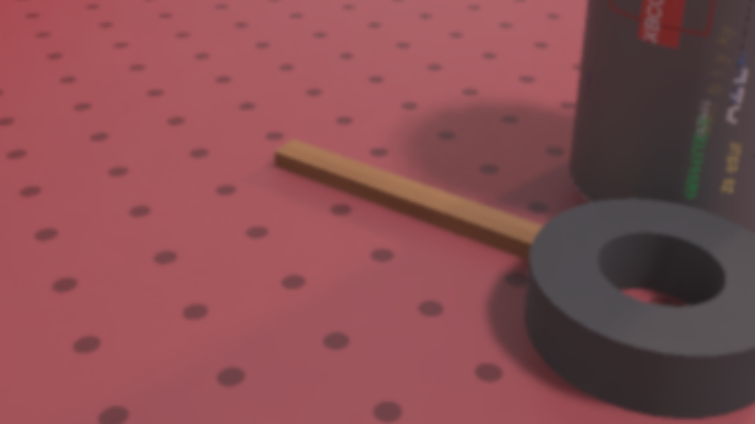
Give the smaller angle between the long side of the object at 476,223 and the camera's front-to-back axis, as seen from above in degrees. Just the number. 55
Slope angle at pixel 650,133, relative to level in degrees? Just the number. 90
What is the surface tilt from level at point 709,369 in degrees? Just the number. 90
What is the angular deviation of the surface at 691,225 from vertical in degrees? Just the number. 90
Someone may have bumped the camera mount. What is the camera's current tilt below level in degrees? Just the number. 32
